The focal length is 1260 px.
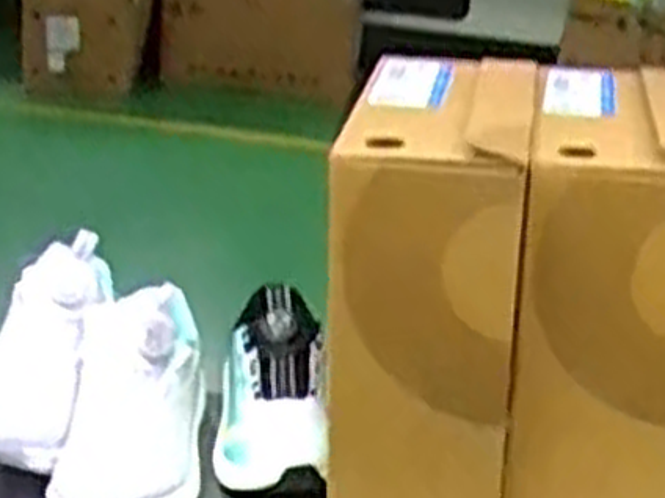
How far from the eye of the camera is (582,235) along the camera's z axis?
0.77 metres

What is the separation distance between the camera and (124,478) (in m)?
0.85

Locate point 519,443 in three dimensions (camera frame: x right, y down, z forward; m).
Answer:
(0.124, 0.130, 0.823)

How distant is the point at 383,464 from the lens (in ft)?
2.69

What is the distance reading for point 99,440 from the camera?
2.799 ft

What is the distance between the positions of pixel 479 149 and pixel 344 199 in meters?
0.08

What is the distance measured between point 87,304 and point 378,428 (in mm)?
243

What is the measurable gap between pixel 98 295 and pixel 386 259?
0.27 m

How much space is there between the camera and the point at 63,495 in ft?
2.76

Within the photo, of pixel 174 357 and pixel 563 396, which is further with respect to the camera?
pixel 174 357

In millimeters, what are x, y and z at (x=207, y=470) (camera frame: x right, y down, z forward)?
(-88, 156, 887)

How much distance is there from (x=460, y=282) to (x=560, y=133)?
4.82 inches

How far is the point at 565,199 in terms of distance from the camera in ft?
2.50

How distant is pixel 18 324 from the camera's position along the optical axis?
3.003 ft

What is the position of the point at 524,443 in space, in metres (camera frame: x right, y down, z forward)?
(0.127, 0.130, 0.824)

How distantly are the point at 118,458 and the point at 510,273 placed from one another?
0.30 meters

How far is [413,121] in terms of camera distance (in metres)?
0.81

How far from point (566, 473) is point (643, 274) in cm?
15.0

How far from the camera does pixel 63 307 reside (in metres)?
0.93

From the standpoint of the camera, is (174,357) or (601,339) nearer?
(601,339)
